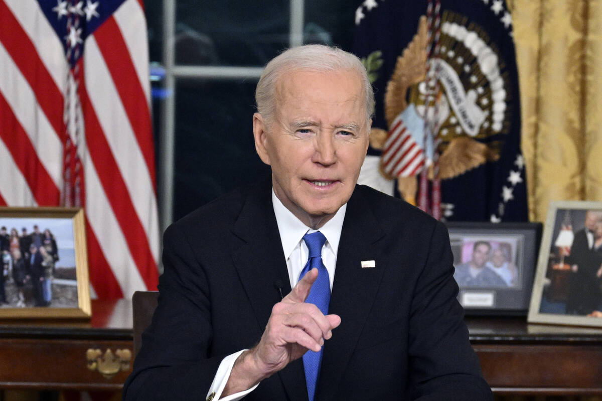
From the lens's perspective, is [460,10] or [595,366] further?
[460,10]

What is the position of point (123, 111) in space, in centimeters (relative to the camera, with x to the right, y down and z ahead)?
(-78, -39, 647)

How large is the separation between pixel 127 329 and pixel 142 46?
1742 millimetres

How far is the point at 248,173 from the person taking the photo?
7039 mm

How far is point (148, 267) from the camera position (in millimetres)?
6543

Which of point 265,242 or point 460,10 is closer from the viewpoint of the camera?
point 265,242

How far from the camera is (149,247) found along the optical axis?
6539 mm

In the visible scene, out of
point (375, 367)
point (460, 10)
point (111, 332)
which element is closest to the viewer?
point (375, 367)

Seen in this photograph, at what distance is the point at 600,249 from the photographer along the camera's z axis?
5.62 metres

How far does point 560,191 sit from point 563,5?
82 centimetres

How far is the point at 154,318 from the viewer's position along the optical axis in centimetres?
360

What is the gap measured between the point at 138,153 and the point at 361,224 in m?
2.76

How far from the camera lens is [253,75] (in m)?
6.98

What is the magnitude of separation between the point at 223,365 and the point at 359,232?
79cm

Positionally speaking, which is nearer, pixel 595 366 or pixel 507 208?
pixel 595 366

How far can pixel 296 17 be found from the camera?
6953 mm

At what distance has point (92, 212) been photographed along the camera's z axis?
256 inches

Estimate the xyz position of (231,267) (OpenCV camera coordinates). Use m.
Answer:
(-0.18, 0.17, 3.70)

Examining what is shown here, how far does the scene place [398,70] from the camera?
21.1 ft

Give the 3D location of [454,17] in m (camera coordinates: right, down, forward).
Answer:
(0.67, -0.80, 6.39)

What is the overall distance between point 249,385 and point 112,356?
2128 mm

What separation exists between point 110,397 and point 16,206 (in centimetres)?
100

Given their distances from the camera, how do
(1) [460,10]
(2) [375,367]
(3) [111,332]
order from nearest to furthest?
(2) [375,367] < (3) [111,332] < (1) [460,10]
